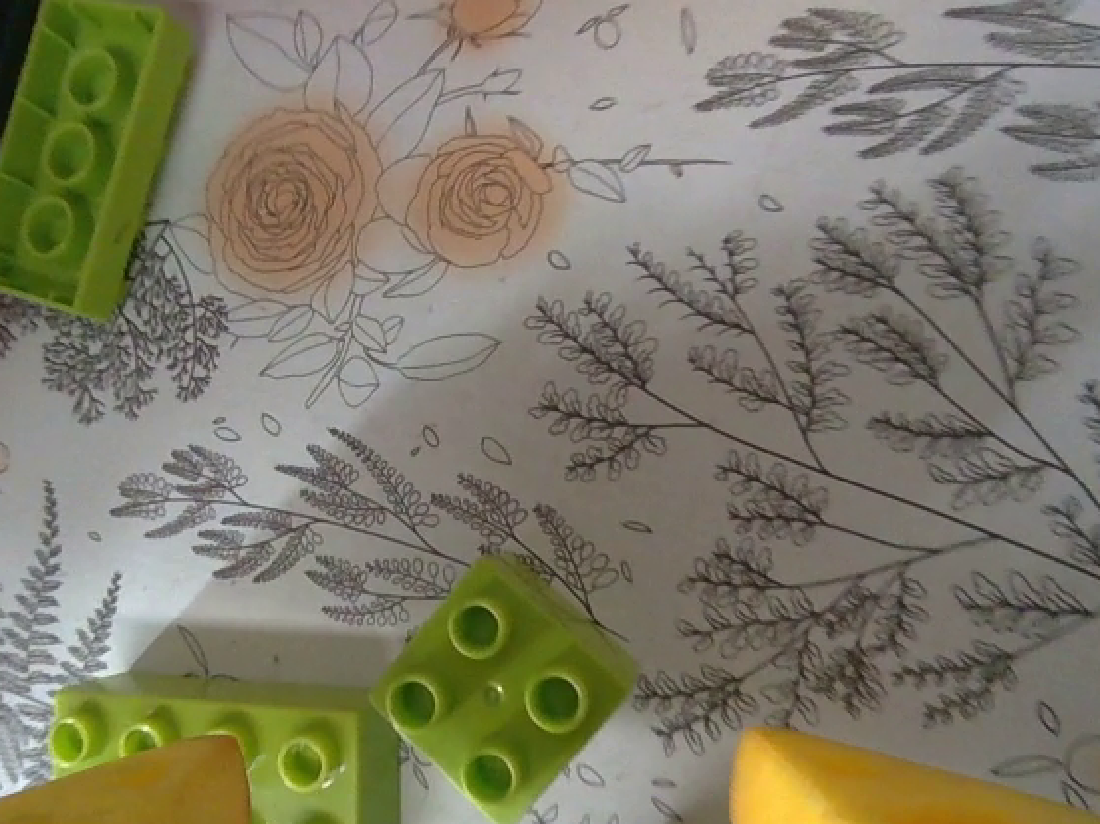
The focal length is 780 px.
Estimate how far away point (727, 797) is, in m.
0.130
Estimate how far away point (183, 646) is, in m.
0.161
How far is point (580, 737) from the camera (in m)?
0.117
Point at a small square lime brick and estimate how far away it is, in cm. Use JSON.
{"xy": [501, 689], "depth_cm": 12.2}
